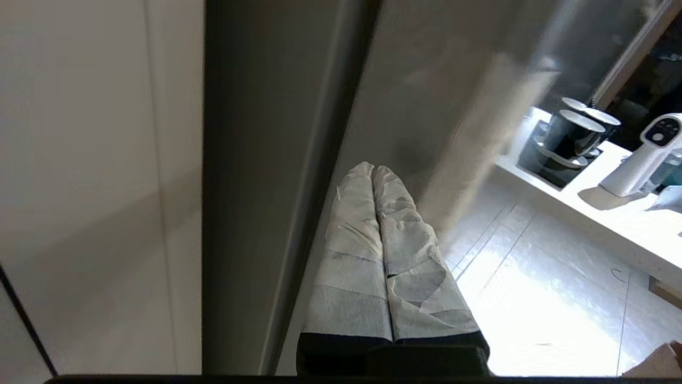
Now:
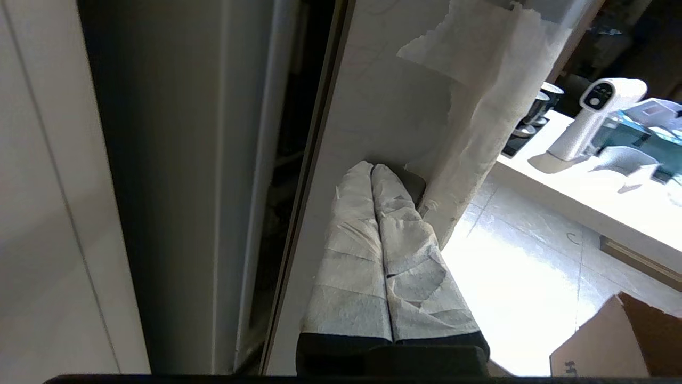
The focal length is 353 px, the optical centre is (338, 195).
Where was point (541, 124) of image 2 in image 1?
[594, 155]
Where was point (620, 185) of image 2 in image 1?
[680, 227]
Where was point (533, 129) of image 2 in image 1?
[585, 161]
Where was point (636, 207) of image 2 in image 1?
out of view
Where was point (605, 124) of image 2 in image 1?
[667, 160]
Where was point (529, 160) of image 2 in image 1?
[580, 193]
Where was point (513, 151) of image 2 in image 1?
[563, 183]
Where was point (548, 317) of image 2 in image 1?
[586, 356]
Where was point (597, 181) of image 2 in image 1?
[655, 220]
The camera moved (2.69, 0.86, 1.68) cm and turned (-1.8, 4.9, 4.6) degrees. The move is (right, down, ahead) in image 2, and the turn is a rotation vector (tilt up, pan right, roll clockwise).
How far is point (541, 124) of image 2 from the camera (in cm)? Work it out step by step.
Match in image 1: (594, 155)
Lens distortion: small
Without the rotation = (594, 155) rotated by (1.8, -4.9, -4.6) degrees = (547, 128)
Parallax in x = 547 − 541 = 6 px, too small to triangulate
Estimated depth ≈ 79.5 cm
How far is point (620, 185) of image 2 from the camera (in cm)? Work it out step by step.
Match in image 1: (680, 227)
Lens distortion: small
Without the rotation = (680, 227) rotated by (1.8, -4.9, -4.6) degrees = (626, 190)
Parallax in x = 626 − 620 = 6 px, too small to triangulate
Estimated depth ≈ 65.2 cm
